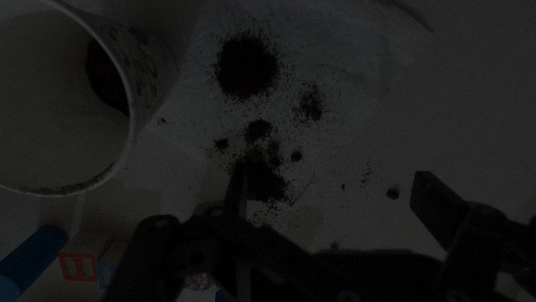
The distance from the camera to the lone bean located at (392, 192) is 27 cm.
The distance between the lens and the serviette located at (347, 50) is 23 cm.
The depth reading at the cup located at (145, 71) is 14 cm.
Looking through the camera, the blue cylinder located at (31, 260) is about 25 cm away.
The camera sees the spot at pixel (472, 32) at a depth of 22 cm.
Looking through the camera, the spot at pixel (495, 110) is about 24 cm away.
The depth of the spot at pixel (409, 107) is 24 cm.
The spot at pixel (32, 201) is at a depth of 27 cm.
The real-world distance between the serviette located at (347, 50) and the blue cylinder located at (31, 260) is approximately 30 cm.
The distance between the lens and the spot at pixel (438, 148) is 25 cm.
